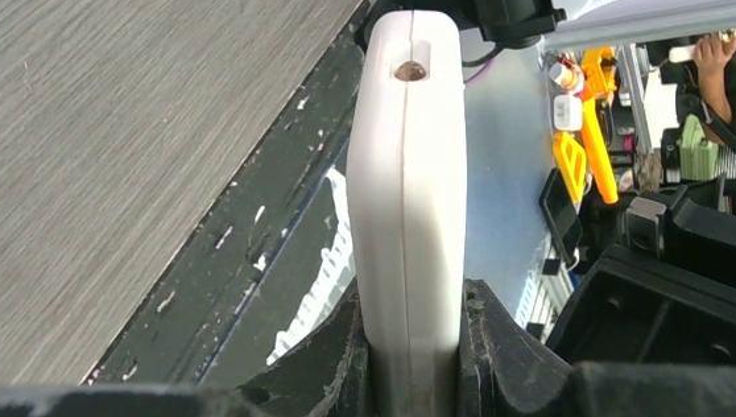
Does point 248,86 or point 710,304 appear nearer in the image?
point 710,304

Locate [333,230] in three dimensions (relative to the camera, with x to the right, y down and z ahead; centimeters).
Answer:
(-2.6, 1.8, 46.6)

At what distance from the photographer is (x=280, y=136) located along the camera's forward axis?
1.399ft

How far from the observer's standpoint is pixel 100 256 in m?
0.32

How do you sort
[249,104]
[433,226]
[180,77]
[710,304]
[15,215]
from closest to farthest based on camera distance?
1. [433,226]
2. [710,304]
3. [15,215]
4. [180,77]
5. [249,104]

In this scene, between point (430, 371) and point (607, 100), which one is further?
point (607, 100)

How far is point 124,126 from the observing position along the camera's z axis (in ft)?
1.10

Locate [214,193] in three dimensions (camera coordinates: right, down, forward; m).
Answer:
(-0.097, -0.010, 0.381)

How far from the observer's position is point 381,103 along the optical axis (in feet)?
0.26

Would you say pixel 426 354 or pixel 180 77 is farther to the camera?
pixel 180 77

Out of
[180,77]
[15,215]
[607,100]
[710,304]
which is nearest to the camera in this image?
[710,304]

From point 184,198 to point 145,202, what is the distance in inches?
1.01

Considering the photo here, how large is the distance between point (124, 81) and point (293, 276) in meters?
0.17

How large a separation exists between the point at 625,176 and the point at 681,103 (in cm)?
112.7

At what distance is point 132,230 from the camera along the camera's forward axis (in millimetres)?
338

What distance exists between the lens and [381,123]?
7.8cm

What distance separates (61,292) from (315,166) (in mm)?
200

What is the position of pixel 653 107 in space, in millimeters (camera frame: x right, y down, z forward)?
(734, -260, 1385)

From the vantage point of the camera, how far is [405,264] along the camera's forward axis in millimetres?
81

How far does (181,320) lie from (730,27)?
769 millimetres

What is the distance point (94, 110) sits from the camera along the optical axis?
32.1cm

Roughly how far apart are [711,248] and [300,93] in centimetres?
34.9

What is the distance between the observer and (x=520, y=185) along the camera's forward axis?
78.1cm
